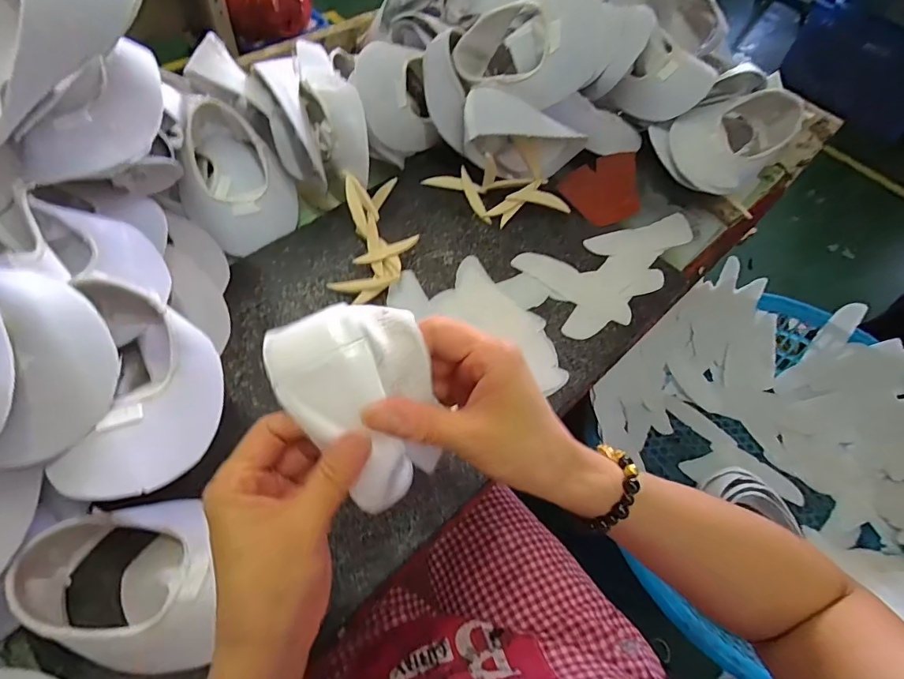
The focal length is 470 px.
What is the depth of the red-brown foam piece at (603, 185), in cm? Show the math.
Edges: (557, 189), (637, 189)
Real span ≈ 9.6 cm
Span in pixels = 637 - 557 = 80 px
Depth = focal length * real span / span in pixels = 470 * 9.6 / 80 = 56.4 cm
